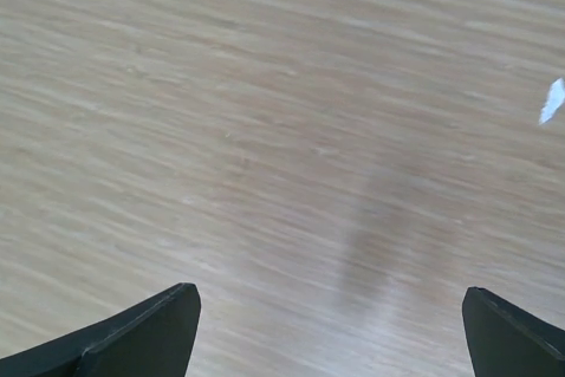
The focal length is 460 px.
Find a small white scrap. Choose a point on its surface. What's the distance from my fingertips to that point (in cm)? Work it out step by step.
Where the fingertips would meet: pixel (327, 297), depth: about 14.9 cm
Small white scrap: pixel (559, 93), depth: about 28.6 cm
Ahead = object depth - fingertip depth = 28.6 - 14.9 = 13.7 cm
Right of the fingertips: about 14.2 cm
Down from the fingertips: about -11.0 cm
Distance = sqrt(ahead^2 + right^2 + down^2) = sqrt(13.7^2 + 14.2^2 + (-11.0)^2) = 22.6 cm
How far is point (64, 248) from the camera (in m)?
0.356
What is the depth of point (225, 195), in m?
0.329
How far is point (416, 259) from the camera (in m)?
0.303
